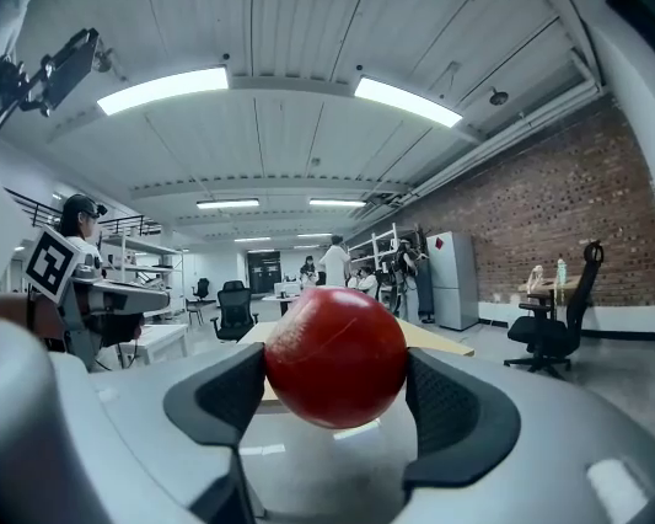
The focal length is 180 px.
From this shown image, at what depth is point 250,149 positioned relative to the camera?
2263 millimetres

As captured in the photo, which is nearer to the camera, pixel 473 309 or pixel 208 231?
pixel 473 309

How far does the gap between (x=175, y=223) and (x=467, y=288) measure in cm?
647.4

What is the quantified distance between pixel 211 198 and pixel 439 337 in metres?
4.245

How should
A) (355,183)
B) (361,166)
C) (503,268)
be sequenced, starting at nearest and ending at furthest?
1. (503,268)
2. (361,166)
3. (355,183)

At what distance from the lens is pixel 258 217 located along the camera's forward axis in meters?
4.695

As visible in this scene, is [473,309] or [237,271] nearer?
[473,309]

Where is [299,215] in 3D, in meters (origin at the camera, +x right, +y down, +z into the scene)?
(-0.762, -1.234, 4.906)

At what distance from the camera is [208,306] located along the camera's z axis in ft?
16.238

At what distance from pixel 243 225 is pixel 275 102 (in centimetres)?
395.7

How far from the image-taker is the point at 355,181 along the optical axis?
3372 mm

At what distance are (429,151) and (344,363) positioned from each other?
3366 mm

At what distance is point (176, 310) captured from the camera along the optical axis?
11.093 feet

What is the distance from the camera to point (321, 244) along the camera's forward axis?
5.711 meters

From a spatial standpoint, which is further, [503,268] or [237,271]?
[237,271]

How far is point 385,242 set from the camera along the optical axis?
14.952 feet

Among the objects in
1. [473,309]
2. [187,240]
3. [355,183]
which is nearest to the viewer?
[473,309]

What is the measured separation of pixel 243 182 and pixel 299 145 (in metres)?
1.219

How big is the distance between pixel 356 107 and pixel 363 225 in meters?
4.021

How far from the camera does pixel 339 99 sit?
1.381m

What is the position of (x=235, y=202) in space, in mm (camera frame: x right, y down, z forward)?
(-1635, -1047, 3055)

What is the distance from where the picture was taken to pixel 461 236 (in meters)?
2.413

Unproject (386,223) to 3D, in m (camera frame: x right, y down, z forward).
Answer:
(1.583, -1.045, 4.820)
